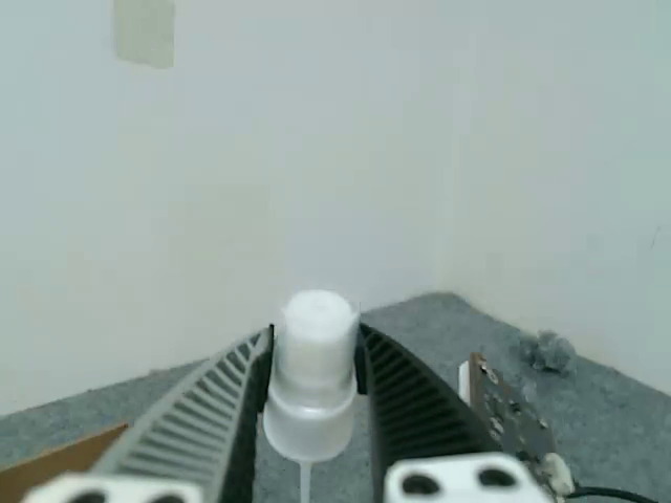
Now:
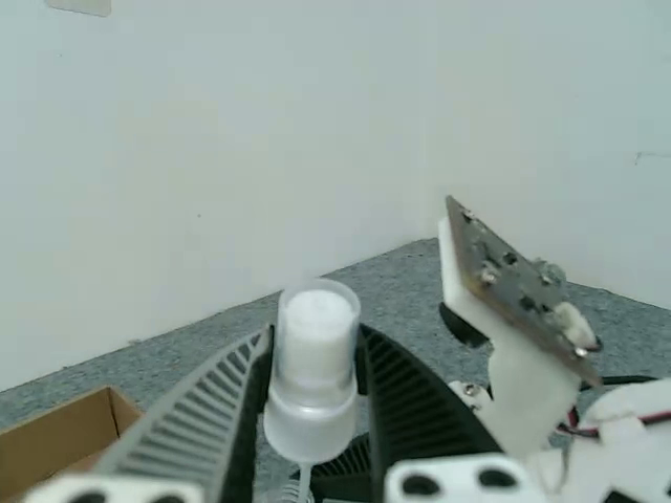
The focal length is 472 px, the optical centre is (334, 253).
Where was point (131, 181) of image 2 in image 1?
[173, 223]
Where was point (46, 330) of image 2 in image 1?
[77, 354]
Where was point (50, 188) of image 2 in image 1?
[101, 225]
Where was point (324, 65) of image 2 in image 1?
[363, 126]
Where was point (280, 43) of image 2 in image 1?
[324, 105]
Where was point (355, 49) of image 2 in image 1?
[393, 113]
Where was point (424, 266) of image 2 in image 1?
[436, 321]
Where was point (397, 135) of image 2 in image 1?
[424, 193]
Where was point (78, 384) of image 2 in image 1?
[101, 409]
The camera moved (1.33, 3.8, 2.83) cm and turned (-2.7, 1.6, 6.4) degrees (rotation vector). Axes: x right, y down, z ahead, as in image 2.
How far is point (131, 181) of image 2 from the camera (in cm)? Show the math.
In image 1: (173, 223)
Lens distortion: small
Without the rotation = (173, 223) rotated by (2.7, -1.6, -6.4) degrees = (154, 219)
Parallax in y = 219 - 181 = 38 px
Pixels from centre = 219 - 253 = -34 px
Depth = (focal length * move down - pixels from centre * move ahead) / parallax = (472 * 3.8 - (-34) * 2.83) / 38 = (1793.6 - (-96.22)) / 38 = 1889.82 / 38 = 49.7 cm
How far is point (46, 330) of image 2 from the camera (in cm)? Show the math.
In image 1: (77, 354)
Lens distortion: small
Without the rotation = (77, 354) rotated by (2.7, -1.6, -6.4) degrees = (74, 361)
Parallax in y = 361 - 330 = 31 px
Pixels from centre = 361 - 253 = 108 px
Depth = (focal length * move down - pixels from centre * move ahead) / parallax = (472 * 3.8 - 108 * 2.83) / 31 = (1793.6 - 305.64) / 31 = 1487.96 / 31 = 48.0 cm
